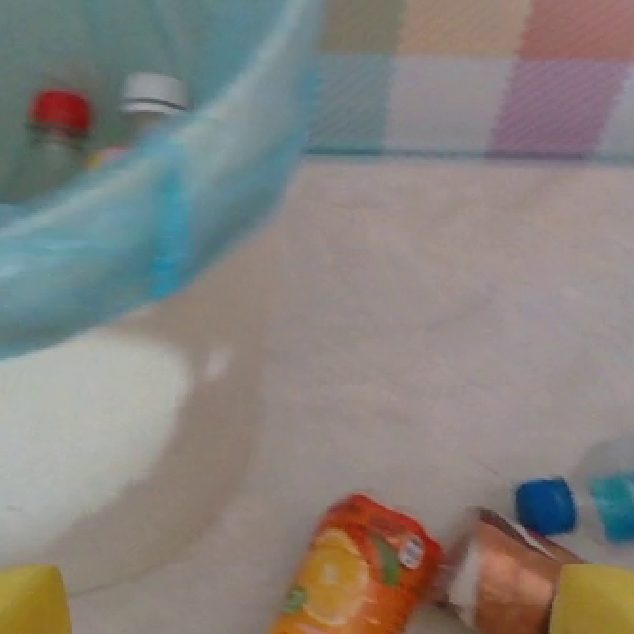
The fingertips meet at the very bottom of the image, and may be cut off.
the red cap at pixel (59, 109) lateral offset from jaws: left: 12.7 cm
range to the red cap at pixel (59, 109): 38.7 cm
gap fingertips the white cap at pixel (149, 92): 30.5 cm
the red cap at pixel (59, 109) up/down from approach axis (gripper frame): up: 0.2 cm
